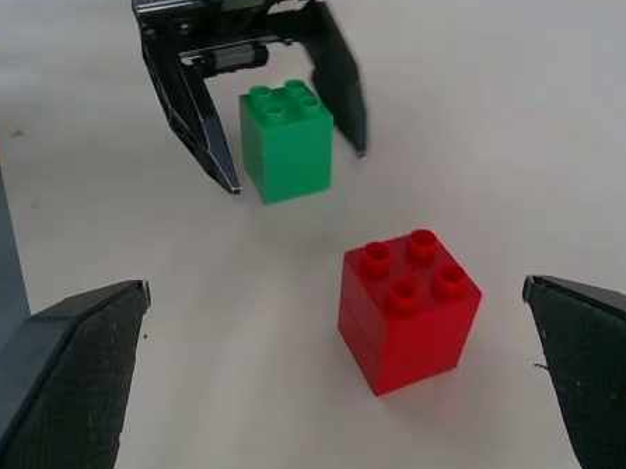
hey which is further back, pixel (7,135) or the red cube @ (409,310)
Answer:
Pixel (7,135) is the more distant one.
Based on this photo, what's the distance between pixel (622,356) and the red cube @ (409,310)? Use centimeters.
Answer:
They're about 7.9cm apart.
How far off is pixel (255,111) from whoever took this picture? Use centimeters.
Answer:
22.8cm or so.
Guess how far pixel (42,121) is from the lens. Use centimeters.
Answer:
28.4cm, roughly.
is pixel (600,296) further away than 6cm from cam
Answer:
Yes
